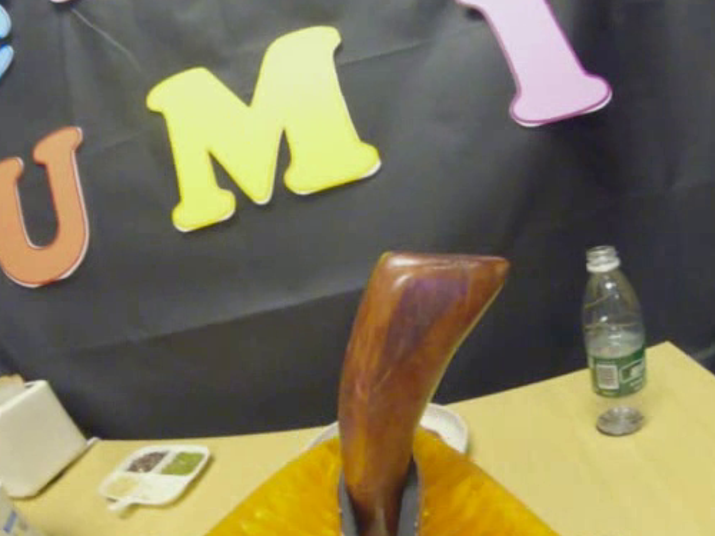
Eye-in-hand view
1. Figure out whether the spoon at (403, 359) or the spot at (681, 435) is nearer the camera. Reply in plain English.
Measured from the camera, the closer of the spot at (681, 435) and the spoon at (403, 359) is the spoon at (403, 359).
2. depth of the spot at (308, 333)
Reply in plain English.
From the viewpoint of this photo, the spot at (308, 333) is 0.717 metres away.
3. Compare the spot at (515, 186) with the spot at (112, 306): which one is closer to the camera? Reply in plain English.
From the camera's viewpoint, the closer of the spot at (515, 186) and the spot at (112, 306) is the spot at (515, 186).
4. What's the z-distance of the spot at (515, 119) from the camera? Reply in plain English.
The camera sees the spot at (515, 119) at a depth of 0.616 metres.
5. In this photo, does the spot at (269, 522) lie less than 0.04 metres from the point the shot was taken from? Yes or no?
No
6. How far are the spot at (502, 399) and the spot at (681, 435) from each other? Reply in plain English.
As the crow flies, the spot at (502, 399) to the spot at (681, 435) is 0.249 metres.
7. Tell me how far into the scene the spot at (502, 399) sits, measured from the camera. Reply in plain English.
The spot at (502, 399) lies at roughly 0.562 metres from the camera.
